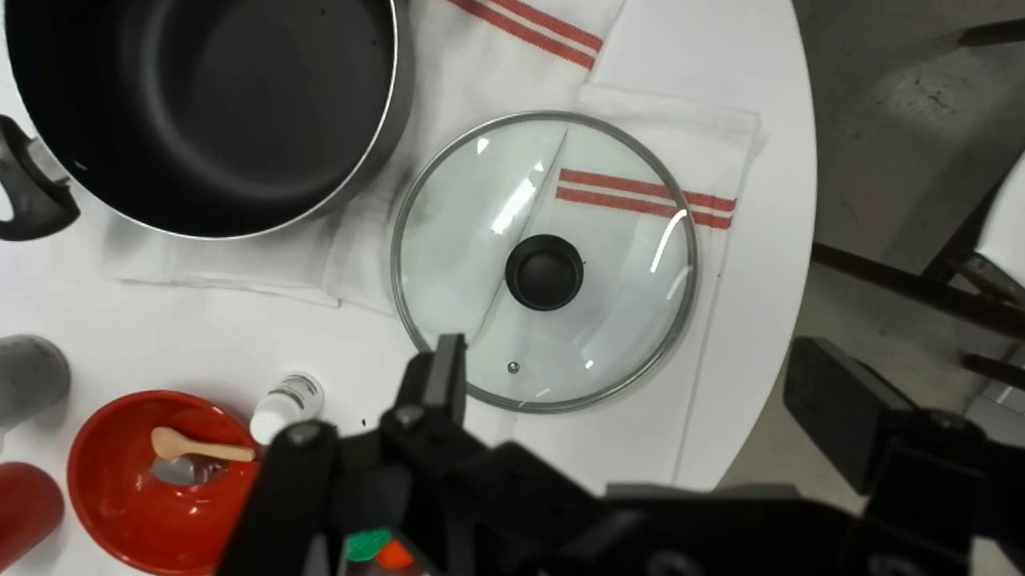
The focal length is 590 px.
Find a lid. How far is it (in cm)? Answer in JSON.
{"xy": [544, 271], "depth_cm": 44.0}
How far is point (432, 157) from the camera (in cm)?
47.2
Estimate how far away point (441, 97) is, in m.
0.462
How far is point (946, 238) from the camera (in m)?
1.258
